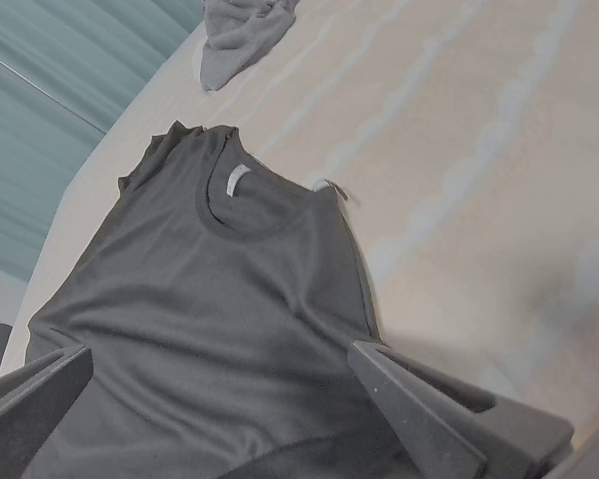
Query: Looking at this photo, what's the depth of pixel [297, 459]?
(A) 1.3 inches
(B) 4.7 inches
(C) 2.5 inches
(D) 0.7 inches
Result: B
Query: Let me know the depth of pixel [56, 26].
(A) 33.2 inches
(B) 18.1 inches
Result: A
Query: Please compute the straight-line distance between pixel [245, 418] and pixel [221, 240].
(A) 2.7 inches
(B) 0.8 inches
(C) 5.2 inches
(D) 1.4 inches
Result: C
